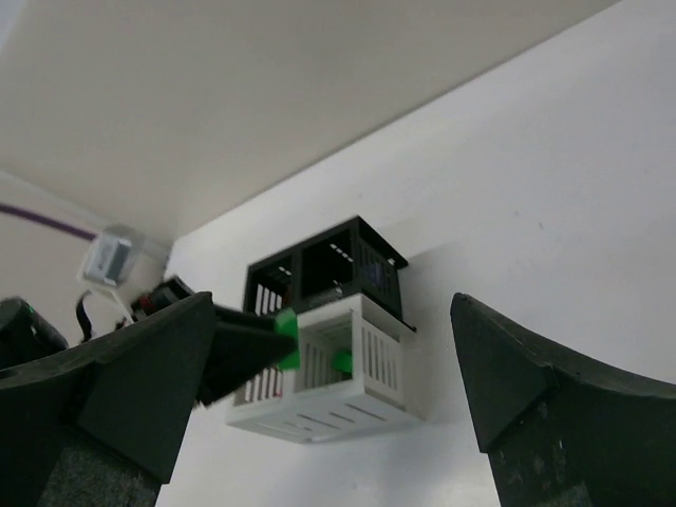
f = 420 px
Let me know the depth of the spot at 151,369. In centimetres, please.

10.3 centimetres.

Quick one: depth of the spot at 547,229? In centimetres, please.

49.0 centimetres.

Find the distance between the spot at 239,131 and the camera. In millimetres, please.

806 millimetres.

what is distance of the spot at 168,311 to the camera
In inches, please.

4.8 inches.

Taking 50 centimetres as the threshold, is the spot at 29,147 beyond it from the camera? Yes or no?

Yes.

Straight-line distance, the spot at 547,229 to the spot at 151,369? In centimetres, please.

48.4 centimetres.

